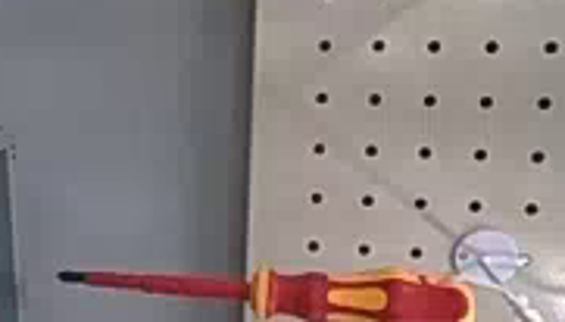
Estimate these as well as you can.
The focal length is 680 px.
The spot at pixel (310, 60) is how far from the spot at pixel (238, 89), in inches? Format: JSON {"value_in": 2.2}
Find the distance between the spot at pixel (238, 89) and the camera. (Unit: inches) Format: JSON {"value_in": 17.0}
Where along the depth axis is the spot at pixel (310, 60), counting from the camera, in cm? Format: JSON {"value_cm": 39.8}
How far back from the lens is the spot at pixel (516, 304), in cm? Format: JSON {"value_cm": 41.3}
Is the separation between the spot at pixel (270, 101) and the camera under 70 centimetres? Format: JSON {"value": true}
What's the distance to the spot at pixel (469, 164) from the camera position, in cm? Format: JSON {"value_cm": 40.4}
